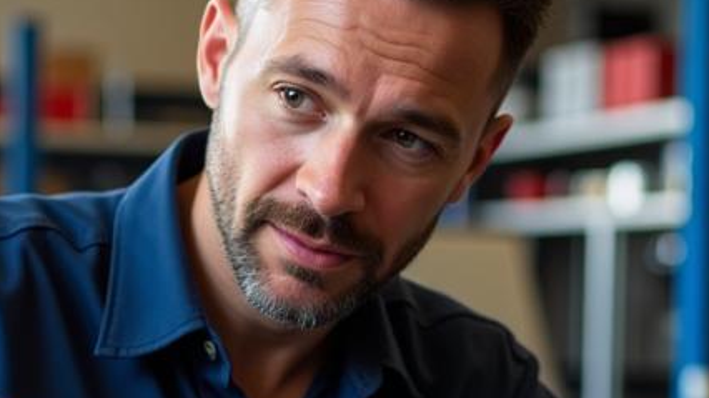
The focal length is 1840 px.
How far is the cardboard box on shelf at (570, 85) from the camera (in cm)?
845.3
